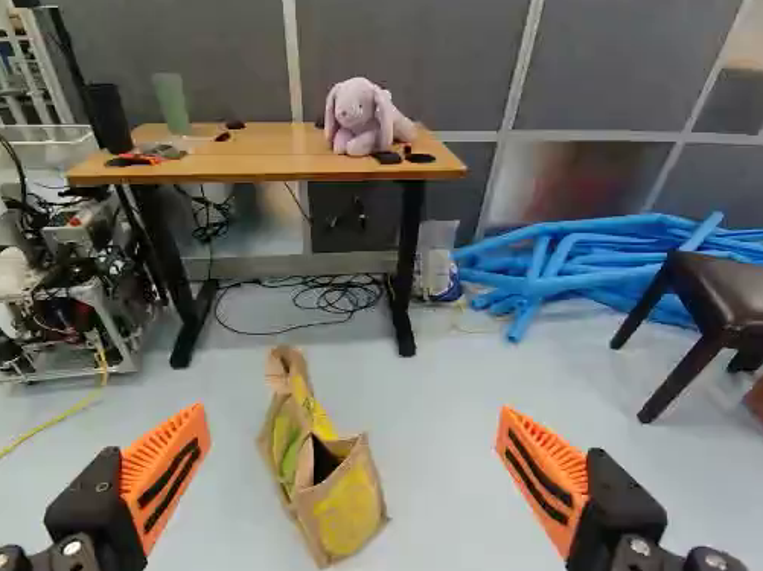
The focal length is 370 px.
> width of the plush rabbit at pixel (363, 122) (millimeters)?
I'd estimate 204 mm.
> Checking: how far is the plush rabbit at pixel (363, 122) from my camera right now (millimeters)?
Roughly 1019 mm from the viewpoint.
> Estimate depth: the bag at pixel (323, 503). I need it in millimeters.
About 755 mm from the camera.
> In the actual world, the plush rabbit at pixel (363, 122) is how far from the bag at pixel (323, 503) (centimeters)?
98.5 cm
